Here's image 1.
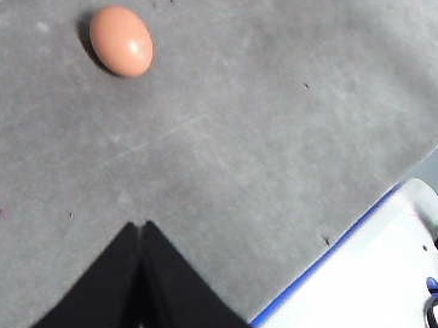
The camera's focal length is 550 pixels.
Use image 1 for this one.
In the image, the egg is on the left.
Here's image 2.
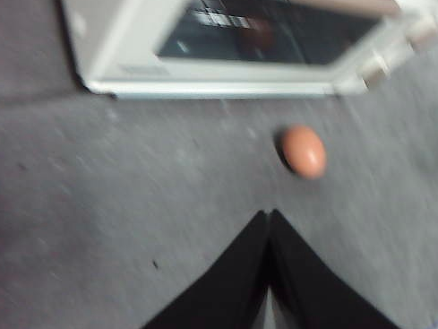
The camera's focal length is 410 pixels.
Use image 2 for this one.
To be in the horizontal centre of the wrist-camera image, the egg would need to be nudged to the left.
